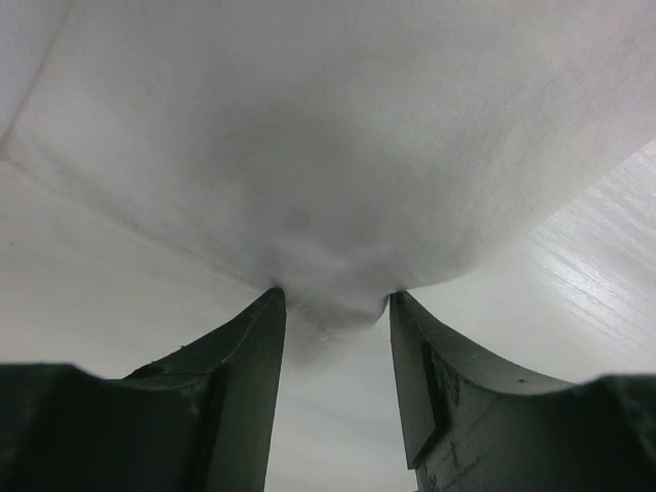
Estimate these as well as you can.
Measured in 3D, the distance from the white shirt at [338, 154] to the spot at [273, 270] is 54 mm.
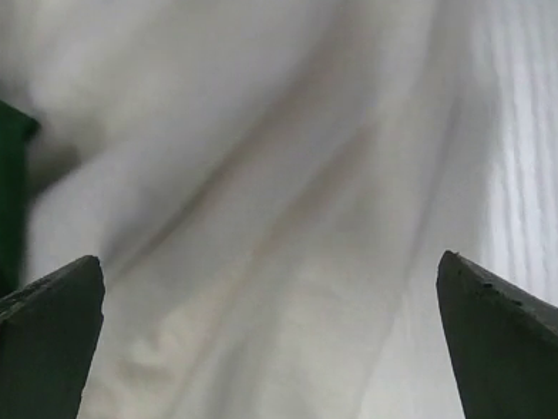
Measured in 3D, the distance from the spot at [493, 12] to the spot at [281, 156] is 73 mm.
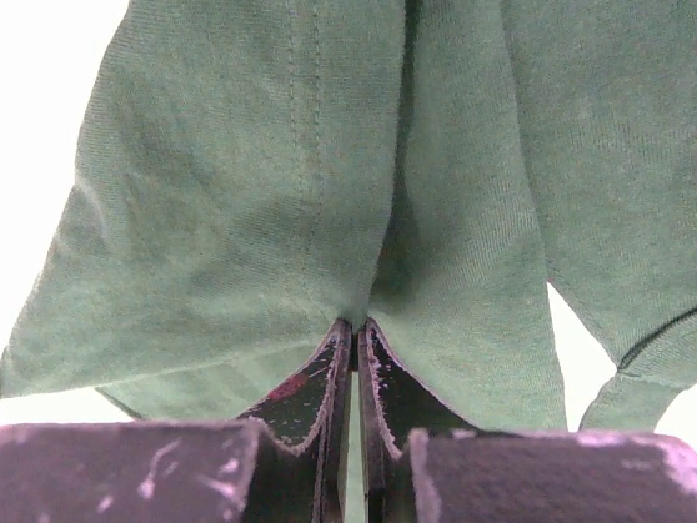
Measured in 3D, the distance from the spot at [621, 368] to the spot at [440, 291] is 67 mm.
